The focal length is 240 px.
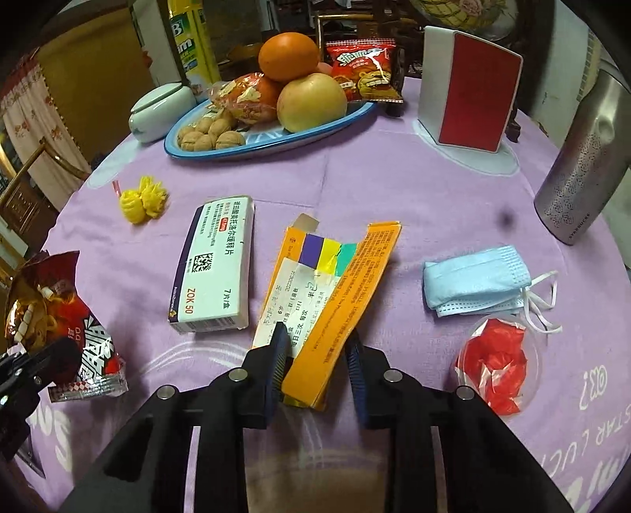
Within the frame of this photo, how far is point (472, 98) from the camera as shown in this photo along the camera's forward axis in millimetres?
169

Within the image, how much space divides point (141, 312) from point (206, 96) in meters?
0.420

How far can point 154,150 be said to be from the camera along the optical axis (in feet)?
0.996

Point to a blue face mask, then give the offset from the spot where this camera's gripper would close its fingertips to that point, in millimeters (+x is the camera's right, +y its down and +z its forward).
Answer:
[473,280], offset (82, -31, -20)

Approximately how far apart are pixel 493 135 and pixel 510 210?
4.48 inches

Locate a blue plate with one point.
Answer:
(173,152)

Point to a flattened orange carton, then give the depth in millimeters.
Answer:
(347, 284), 115 millimeters

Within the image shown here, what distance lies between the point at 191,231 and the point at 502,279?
19.7cm

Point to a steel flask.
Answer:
(580,166)

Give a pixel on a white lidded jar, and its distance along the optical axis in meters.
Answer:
(157, 110), 0.280 meters

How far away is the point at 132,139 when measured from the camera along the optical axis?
14.64 inches

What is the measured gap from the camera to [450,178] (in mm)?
196

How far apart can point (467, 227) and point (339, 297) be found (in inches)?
5.14

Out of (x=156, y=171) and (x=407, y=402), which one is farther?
(x=156, y=171)

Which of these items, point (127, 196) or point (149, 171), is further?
point (149, 171)

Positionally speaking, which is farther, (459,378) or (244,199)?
(244,199)

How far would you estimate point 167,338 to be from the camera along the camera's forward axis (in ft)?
0.454

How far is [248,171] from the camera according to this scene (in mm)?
220

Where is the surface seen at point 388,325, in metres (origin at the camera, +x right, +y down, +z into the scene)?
(0.041, 0.032, 0.133)

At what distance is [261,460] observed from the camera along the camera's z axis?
0.098 metres

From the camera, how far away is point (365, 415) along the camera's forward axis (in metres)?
0.066

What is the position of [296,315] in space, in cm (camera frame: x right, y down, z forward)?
(-1.1, 2.5, 13.0)

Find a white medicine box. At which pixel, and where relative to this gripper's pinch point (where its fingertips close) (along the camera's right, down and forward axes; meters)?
[217,268], offset (-0.057, -0.037, -0.001)
